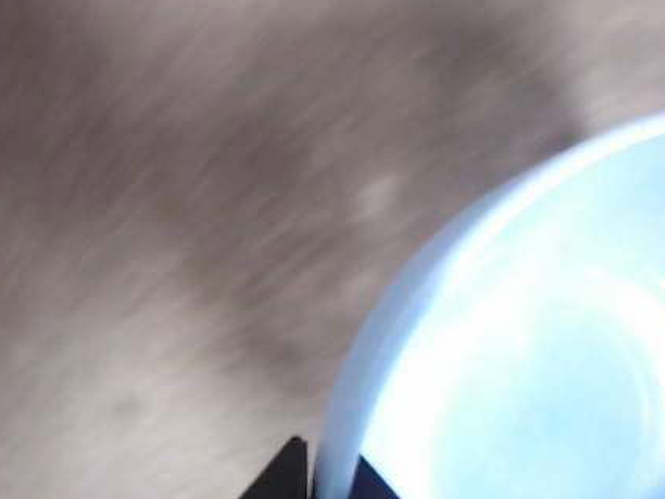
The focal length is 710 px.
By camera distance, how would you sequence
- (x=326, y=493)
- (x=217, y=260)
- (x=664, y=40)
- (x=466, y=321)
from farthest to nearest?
(x=664, y=40)
(x=217, y=260)
(x=466, y=321)
(x=326, y=493)

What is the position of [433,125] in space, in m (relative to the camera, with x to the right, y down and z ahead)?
(0.029, -0.036, 0.207)

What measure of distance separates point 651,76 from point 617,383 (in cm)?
12.3

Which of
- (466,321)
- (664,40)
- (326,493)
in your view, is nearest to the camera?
(326,493)

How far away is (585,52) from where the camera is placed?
0.231m

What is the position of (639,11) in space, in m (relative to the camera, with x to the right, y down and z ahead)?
(0.100, -0.077, 0.241)

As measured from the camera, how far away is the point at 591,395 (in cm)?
16.8

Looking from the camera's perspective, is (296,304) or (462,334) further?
(296,304)

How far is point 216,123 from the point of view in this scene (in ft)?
0.591

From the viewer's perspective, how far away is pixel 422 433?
160 mm

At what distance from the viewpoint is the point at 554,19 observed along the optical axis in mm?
225

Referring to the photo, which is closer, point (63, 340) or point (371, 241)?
point (63, 340)

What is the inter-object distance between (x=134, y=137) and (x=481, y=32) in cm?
10.7

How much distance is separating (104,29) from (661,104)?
18.1cm

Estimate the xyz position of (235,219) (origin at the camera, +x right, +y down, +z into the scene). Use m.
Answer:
(-0.025, -0.008, 0.183)

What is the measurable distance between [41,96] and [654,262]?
14.2 centimetres

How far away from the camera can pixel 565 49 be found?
228 mm

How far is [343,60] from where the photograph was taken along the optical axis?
0.639ft

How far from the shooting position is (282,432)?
190mm

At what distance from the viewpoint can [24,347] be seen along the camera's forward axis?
16.2 cm

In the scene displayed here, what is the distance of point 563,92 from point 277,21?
0.096 m

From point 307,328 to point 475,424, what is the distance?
2.06 inches
